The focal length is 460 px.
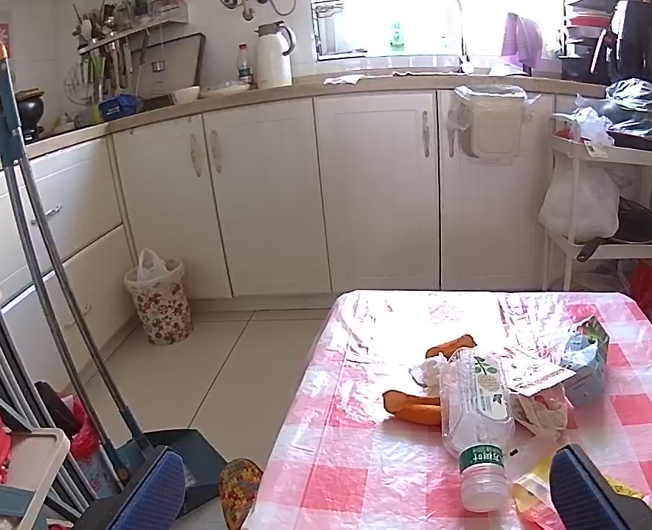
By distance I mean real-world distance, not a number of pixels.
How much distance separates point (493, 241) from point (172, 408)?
1.116 meters

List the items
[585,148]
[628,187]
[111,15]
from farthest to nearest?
[111,15]
[628,187]
[585,148]

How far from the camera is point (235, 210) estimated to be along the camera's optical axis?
1.536 metres

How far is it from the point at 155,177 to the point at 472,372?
1405mm

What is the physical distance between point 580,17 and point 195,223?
1.630 metres

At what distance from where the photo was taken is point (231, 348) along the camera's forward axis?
1.482 meters

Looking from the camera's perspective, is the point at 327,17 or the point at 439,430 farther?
the point at 327,17

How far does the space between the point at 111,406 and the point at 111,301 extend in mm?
418

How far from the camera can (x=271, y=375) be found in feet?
4.338

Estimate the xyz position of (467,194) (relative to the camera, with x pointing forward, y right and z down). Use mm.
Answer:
(1362, 438, -228)

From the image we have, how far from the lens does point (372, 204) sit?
1451 mm

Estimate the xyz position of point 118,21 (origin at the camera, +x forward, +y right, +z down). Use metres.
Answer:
(1.712, -0.961, -1.135)

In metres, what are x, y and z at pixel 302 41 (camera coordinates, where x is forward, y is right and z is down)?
(1.772, -0.113, -0.955)

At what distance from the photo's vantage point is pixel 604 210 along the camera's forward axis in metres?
1.048

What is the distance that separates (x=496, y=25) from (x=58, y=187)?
176.7 centimetres

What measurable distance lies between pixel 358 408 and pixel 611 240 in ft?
3.238

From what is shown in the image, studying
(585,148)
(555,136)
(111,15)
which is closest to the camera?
(585,148)

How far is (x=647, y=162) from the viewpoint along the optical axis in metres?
0.974

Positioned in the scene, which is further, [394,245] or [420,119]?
[394,245]

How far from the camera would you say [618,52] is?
3.657 ft

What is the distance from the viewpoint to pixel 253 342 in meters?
1.500

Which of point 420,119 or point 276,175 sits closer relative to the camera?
point 420,119

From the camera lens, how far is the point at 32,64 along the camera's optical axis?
161.4 centimetres
